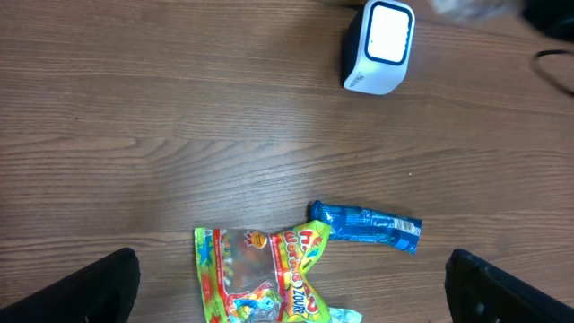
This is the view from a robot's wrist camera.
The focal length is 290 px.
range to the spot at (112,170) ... 14.7 inches.
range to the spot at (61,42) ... 15.1 inches.
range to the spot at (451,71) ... 22.3 inches.
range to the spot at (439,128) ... 20.9 inches.
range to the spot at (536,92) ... 24.6 inches.
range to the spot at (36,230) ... 13.4 inches.
